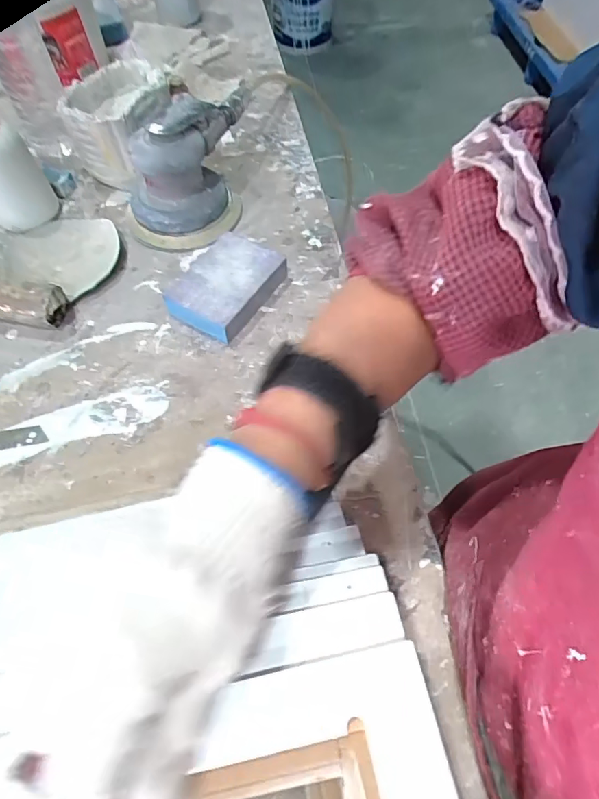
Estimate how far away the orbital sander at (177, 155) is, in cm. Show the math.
Opposite edges: (185, 92), (185, 252)
True size ~ 16.5 cm
Size in the image = 252 - 92 = 160 px
Focal length ~ 510 px
Depth = focal length * true size / size in the image = 510 * 16.5 / 160 = 52.6 cm
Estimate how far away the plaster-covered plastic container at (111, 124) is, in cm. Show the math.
Opposite edges: (143, 59), (91, 175)
True size ~ 14.0 cm
Size in the image = sqrt((143 - 91)**2 + (175 - 59)**2) = 127 px
Depth = focal length * true size / size in the image = 510 * 14.0 / 127 = 56.2 cm
